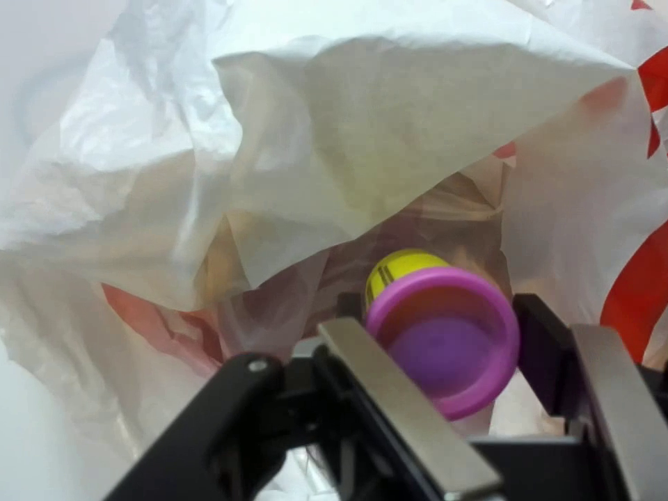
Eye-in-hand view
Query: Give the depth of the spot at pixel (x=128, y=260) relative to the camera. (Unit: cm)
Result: 21.6
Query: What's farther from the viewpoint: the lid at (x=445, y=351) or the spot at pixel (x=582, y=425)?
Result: lid at (x=445, y=351)
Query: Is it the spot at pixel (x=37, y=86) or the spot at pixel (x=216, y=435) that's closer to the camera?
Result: spot at pixel (x=216, y=435)
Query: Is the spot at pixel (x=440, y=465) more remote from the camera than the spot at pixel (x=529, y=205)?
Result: no
